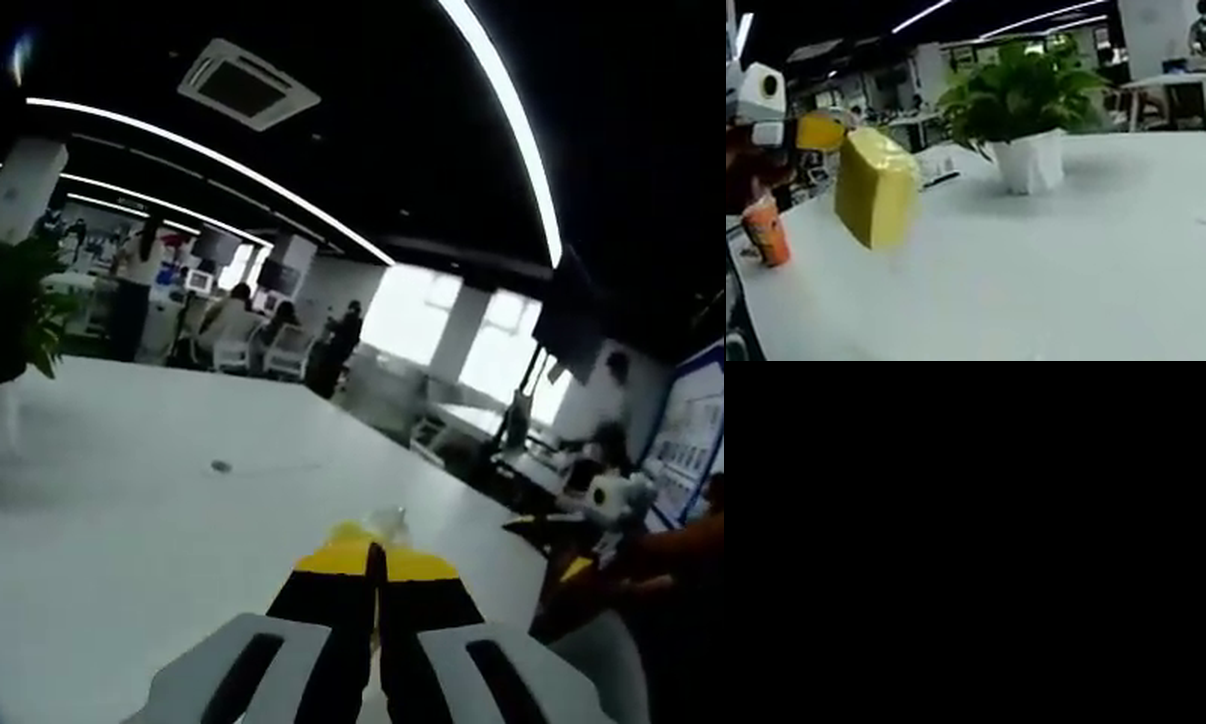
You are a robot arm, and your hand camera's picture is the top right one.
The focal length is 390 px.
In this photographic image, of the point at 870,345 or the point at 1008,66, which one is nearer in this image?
the point at 870,345

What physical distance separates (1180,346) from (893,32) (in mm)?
6740

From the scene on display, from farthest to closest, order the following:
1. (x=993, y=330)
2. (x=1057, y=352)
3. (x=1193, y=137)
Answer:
(x=1193, y=137) > (x=993, y=330) > (x=1057, y=352)

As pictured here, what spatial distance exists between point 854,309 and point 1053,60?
0.607m

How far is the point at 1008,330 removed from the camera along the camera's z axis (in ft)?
1.362

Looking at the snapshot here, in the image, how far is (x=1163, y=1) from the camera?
4674mm

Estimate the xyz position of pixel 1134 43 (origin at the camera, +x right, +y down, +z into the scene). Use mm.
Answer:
(2362, -2086, 5206)

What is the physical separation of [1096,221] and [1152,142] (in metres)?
0.512

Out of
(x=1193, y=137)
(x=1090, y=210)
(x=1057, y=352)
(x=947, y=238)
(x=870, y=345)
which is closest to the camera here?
(x=1057, y=352)

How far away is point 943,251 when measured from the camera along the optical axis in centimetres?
69.3

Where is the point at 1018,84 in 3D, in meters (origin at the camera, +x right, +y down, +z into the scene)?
(0.099, -0.192, 0.775)

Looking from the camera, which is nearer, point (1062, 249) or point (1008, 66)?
point (1062, 249)

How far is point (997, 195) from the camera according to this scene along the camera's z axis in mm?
913

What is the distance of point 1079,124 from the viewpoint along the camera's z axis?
805 millimetres

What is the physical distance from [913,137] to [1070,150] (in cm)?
544.7

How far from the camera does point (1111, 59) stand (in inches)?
218.97

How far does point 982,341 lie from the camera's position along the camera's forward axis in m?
0.411

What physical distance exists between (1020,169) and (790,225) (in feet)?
3.069

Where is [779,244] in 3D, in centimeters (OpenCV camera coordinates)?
(-48.7, 14.4, 91.7)

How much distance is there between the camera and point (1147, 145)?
1001mm

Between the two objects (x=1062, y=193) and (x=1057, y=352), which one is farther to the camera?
(x=1062, y=193)

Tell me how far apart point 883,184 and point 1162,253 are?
36.3 centimetres

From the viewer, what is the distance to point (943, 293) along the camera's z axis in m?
0.544
